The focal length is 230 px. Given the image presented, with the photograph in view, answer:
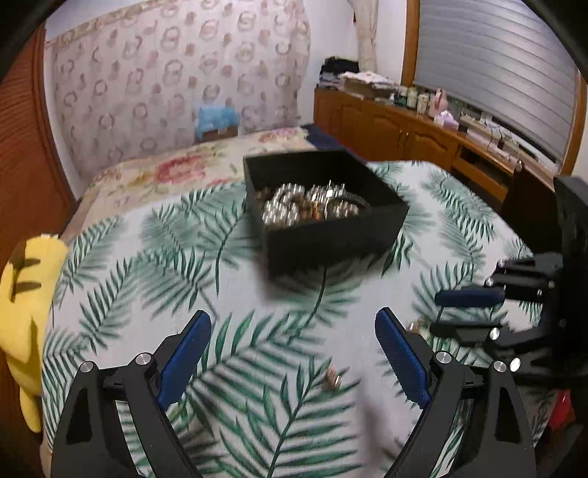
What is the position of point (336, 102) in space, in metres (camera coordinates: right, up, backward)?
(0.379, 1.297, -1.659)

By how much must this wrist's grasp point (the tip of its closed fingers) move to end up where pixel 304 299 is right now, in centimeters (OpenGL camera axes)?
(0.8, -0.4, -4.6)

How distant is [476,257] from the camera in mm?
214

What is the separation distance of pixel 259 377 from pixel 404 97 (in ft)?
6.560

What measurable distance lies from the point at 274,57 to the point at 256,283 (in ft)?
6.940

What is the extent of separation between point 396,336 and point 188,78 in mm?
2080

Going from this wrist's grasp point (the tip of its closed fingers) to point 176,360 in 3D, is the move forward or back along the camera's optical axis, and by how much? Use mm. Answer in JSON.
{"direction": "back", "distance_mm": 59}

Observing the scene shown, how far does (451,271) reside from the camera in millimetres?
198

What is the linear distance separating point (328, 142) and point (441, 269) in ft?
3.794

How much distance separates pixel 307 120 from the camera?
203.5 cm

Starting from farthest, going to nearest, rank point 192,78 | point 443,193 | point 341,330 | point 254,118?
point 254,118 → point 192,78 → point 443,193 → point 341,330

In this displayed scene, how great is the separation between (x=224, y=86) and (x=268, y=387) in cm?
209.7

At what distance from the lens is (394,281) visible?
19.0 centimetres

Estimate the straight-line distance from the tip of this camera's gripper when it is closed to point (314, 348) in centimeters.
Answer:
4.2

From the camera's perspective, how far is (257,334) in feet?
0.507

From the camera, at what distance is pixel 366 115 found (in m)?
1.439

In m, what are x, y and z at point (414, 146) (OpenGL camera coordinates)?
(0.772, 0.666, -1.188)

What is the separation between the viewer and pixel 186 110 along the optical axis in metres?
1.482

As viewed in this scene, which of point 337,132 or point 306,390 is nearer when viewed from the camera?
point 306,390

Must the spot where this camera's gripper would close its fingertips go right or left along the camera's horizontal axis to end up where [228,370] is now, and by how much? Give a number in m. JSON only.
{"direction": "left", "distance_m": 0.044}

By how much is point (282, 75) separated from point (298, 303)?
2138 millimetres

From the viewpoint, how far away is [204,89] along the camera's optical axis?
4.711 feet

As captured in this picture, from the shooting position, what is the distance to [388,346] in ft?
0.308

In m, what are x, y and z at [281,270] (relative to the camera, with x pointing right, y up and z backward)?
(-0.010, -0.016, -0.185)

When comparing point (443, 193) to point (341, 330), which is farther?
point (443, 193)

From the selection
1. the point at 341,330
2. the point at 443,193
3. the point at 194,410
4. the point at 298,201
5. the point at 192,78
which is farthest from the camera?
the point at 192,78

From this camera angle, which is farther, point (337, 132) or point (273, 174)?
point (337, 132)
